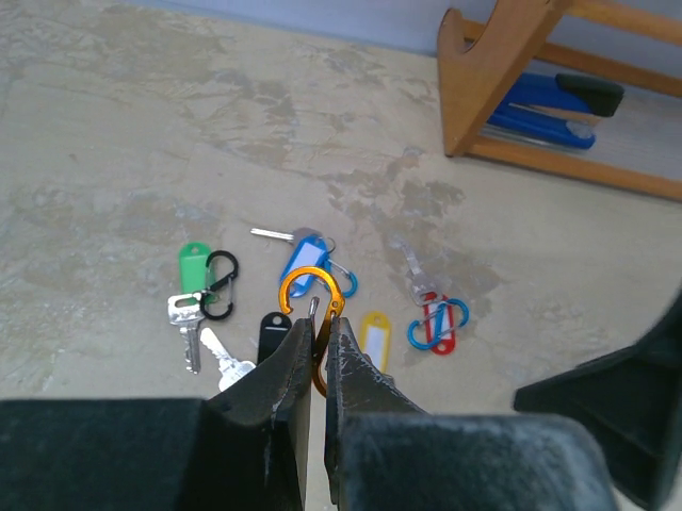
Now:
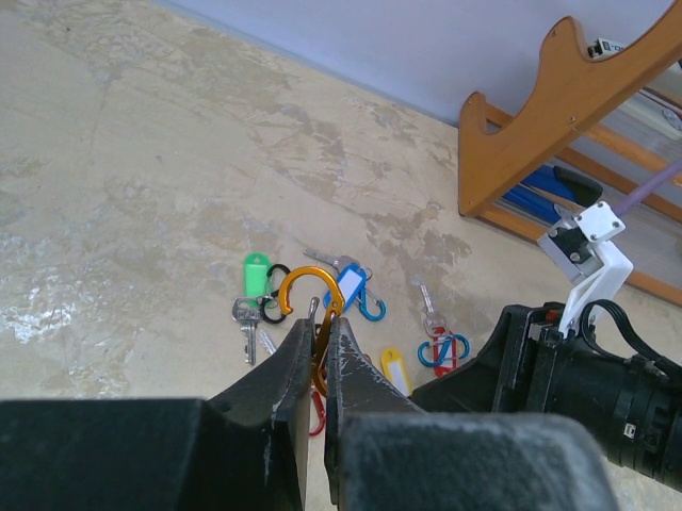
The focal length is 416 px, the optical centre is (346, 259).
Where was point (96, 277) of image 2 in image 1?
[5, 300]
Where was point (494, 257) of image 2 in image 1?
[496, 198]
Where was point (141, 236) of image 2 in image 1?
[55, 247]
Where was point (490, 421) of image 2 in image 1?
on the gripper
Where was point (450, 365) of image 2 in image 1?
[448, 338]
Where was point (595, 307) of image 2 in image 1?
moved
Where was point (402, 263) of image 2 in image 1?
[376, 225]
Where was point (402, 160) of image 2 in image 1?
[367, 106]
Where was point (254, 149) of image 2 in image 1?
[184, 127]
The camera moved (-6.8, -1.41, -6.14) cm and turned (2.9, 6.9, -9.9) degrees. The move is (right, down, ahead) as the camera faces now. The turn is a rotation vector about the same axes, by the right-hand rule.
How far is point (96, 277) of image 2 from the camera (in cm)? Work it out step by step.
Same point in image 1: (5, 300)
Lens distortion: small
Corrected for the turn = (5, 300) rotated by (-2.9, -6.9, 9.9) degrees = (-94, 256)
Parallax in x = -94 − 96 = -190 px
Pixels from centre = -94 − 346 = -440 px
Depth = (focal length × move right − pixels from centre × move ahead) / parallax = (416 × (-6.8) − (-440) × (-6.14)) / (-190) = (-2828.8 − 2701.6) / (-190) = -5530.4 / (-190) = 29.1 cm
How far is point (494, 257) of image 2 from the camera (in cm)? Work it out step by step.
Same point in image 1: (496, 198)
Lens distortion: small
Corrected for the turn = (496, 198) rotated by (-2.9, -6.9, 9.9) degrees = (447, 242)
Parallax in x = 447 − 494 = -47 px
Pixels from centre = 447 − 346 = 101 px
Depth = (focal length × move right − pixels from centre × move ahead) / parallax = (416 × (-6.8) − 101 × (-6.14)) / (-47) = (-2828.8 − (-620.14)) / (-47) = -2208.66 / (-47) = 47.0 cm
